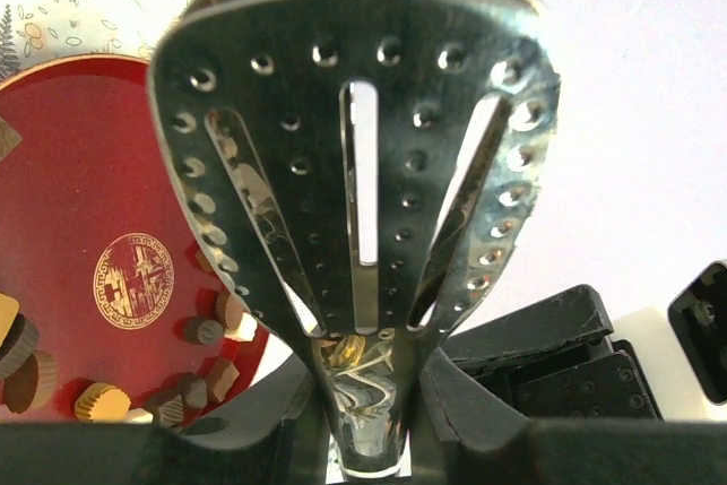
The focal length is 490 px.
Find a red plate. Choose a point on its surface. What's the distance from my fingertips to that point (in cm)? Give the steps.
Where the fingertips would meet: at (371, 332), depth: about 14.9 cm
Red plate: at (78, 231), depth: about 30.8 cm
Forward = object depth - fingertip depth = 30.8 - 14.9 = 15.9 cm
Right of the fingertips: about -19.0 cm
Down from the fingertips: about -4.4 cm
Distance = sqrt(forward^2 + right^2 + down^2) = sqrt(15.9^2 + (-19.0)^2 + (-4.4)^2) = 25.2 cm
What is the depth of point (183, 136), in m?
0.060
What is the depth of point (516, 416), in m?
0.080
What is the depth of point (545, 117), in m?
0.060
